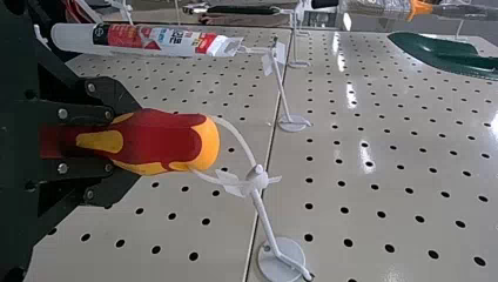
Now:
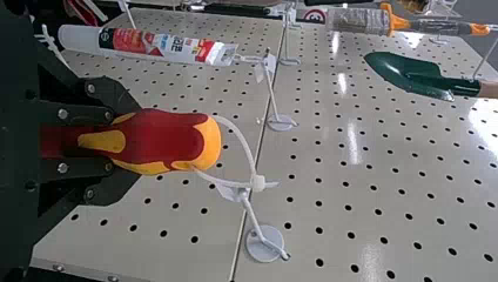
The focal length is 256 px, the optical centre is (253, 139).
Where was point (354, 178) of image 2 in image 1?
[383, 179]
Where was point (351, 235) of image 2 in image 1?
[390, 248]
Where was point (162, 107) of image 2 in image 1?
[161, 108]
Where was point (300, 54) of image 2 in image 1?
[309, 58]
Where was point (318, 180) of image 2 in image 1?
[341, 183]
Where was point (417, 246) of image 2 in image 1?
[479, 261]
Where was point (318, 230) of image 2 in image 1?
[347, 243]
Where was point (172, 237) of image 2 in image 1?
[166, 254]
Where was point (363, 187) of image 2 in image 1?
[396, 190]
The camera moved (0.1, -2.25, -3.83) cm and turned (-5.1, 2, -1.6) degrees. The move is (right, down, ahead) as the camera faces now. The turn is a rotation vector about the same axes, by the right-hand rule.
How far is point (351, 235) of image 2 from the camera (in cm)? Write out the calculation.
In image 1: (390, 248)
Lens distortion: small
Without the rotation = (390, 248) rotated by (5.1, -2, 1.6) degrees = (372, 224)
Shift in x = 372 − 351 = 21 px
Pixels from centre = 372 − 253 = 119 px
Depth = (focal length × move right − pixels from centre × move ahead) / shift = (256 × 0.1 − 119 × (-3.83)) / 21 = (25.6 − (-455.77)) / 21 = 481.37 / 21 = 22.9 cm
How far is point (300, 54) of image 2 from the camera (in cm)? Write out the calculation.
In image 1: (309, 58)
Lens distortion: small
Without the rotation = (309, 58) rotated by (5.1, -2, 1.6) degrees = (304, 34)
Shift in y = 34 − 54 = -20 px
Pixels from centre = 34 − 139 = -105 px
Depth = (focal length × move down − pixels from centre × move ahead) / shift = (256 × (-2.25) − (-105) × (-3.83)) / (-20) = (-576 − 402.15) / (-20) = -978.15 / (-20) = 48.9 cm
